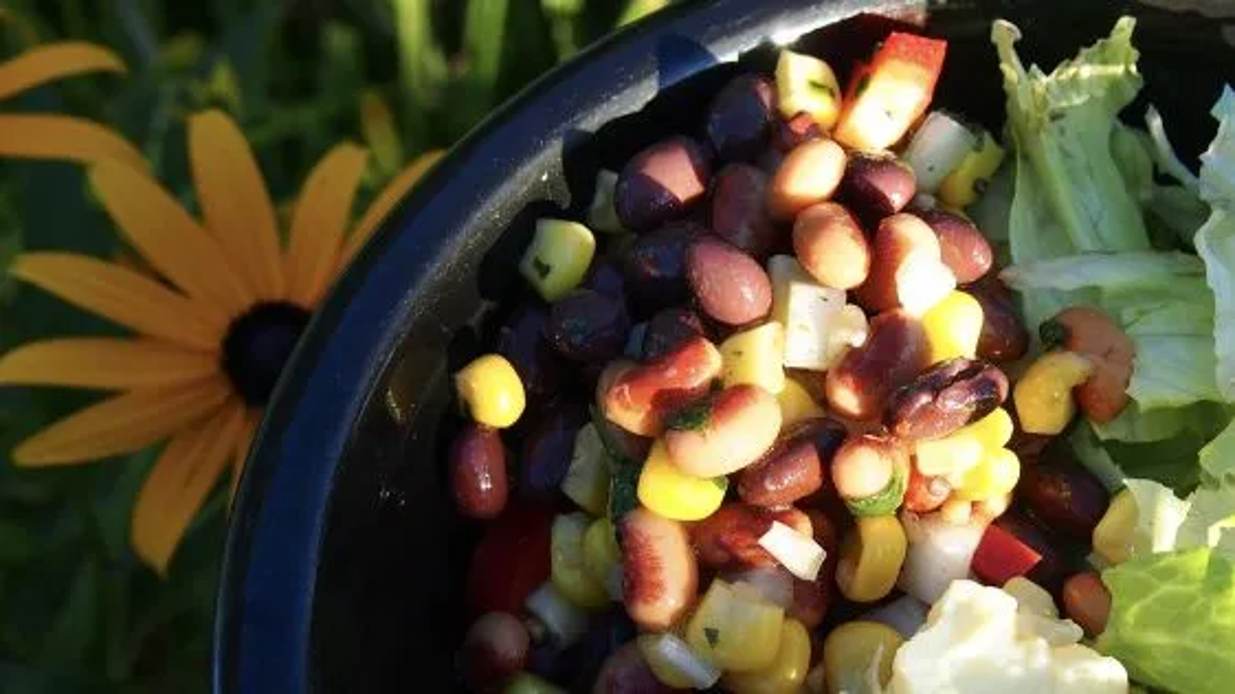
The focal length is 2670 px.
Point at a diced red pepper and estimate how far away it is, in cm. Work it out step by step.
Position in the image: (891, 91)
Edge pixels: (849, 146), (930, 40)
Size in the image = √((930 − 849)² + (146 − 40)²) = 133 px
True size ≈ 1.4 cm
Distance from the camera = focal length × true size ÷ size in the image = 2670 × 1.4 ÷ 133 = 28.1 cm
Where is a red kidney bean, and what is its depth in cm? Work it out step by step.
Position in the image: (794, 464)
Edge pixels: (746, 501), (842, 424)
Size in the image = √((842 − 746)² + (501 − 424)²) = 123 px
True size ≈ 1.2 cm
Distance from the camera = focal length × true size ÷ size in the image = 2670 × 1.2 ÷ 123 = 26.0 cm
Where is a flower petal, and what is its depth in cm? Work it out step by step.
Position in the image: (121, 424)
Edge pixels: (14, 460), (229, 389)
Size in the image = √((229 − 14)² + (460 − 389)²) = 226 px
True size ≈ 2.8 cm
Distance from the camera = focal length × true size ÷ size in the image = 2670 × 2.8 ÷ 226 = 33.1 cm
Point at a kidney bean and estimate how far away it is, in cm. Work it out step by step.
Position in the image: (946, 398)
Edge pixels: (884, 422), (1005, 376)
Size in the image = √((1005 − 884)² + (422 − 376)²) = 129 px
True size ≈ 1.3 cm
Distance from the camera = focal length × true size ÷ size in the image = 2670 × 1.3 ÷ 129 = 26.9 cm
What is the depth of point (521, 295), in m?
0.280
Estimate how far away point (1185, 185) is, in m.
0.291
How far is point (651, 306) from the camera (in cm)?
27.7
